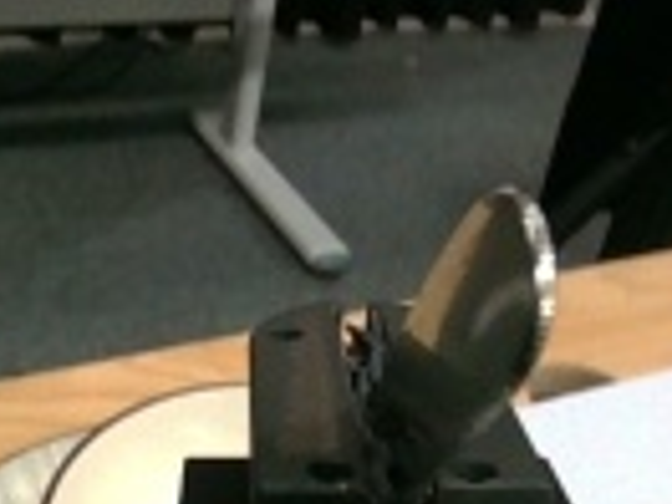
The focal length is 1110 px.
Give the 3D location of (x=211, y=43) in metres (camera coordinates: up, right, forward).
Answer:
(0.431, -0.265, 2.352)

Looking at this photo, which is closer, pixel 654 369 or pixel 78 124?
pixel 654 369

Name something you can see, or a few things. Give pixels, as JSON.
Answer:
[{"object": "spoon", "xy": [470, 333]}]

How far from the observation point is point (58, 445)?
315 mm

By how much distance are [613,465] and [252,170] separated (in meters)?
1.423

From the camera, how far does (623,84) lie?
1554mm

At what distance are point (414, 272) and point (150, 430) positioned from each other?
1.448m

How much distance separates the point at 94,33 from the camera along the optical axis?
7.272 ft

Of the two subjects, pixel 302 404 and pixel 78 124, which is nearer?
pixel 302 404

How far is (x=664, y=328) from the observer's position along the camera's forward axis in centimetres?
53.6

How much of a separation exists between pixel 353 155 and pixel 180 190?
365mm

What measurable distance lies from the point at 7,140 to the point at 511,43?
1290 millimetres

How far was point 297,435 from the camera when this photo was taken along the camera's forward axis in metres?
0.088

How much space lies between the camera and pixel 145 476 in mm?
271

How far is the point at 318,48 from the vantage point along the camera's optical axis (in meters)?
2.439

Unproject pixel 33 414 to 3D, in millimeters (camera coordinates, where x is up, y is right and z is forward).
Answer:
(-61, -113, 401)

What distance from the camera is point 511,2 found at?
2.685 metres
